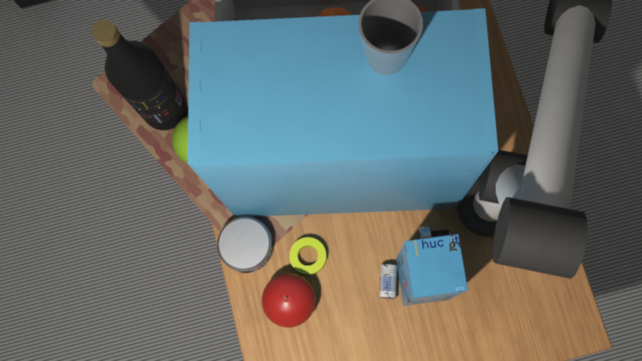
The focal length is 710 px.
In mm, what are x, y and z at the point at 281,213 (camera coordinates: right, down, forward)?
(-63, 52, 1120)

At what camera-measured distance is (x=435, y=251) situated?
0.92 m

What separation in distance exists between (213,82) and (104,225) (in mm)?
1217

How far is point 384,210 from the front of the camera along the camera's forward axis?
3.667ft

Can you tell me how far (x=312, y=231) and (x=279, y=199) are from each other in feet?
0.44

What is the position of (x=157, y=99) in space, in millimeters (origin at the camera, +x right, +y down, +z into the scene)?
(-242, -120, 1051)

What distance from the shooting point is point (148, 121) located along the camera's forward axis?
3.727 feet

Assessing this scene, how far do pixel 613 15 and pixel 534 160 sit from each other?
1432 mm

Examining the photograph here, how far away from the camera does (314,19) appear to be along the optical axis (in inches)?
33.63

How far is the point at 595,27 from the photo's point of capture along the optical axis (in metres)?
1.03

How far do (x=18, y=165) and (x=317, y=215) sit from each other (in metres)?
1.21

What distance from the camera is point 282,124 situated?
0.82m

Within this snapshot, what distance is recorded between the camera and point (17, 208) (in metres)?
1.96

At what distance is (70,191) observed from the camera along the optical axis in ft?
6.45

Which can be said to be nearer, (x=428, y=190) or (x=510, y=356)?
(x=428, y=190)

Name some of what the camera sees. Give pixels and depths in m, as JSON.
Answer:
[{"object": "can", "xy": [245, 244], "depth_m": 1.091}, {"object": "battery", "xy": [387, 281], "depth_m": 1.078}, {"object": "cup", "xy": [389, 33], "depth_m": 0.830}]

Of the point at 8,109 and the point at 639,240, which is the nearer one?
the point at 639,240

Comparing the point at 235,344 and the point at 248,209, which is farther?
the point at 235,344
